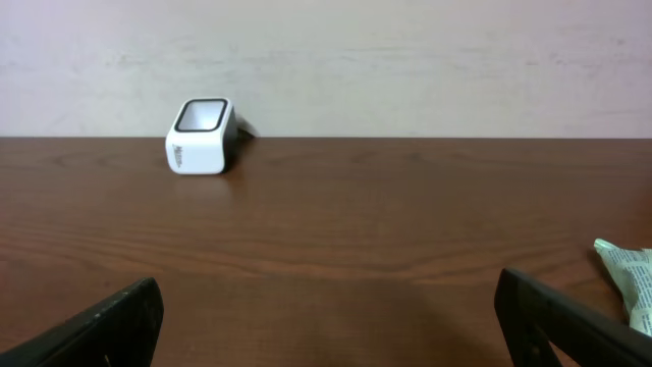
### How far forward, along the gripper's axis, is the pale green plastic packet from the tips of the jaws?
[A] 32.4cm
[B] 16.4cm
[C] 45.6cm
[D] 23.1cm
[B] 16.4cm

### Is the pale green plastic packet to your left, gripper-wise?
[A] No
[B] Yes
[A] No

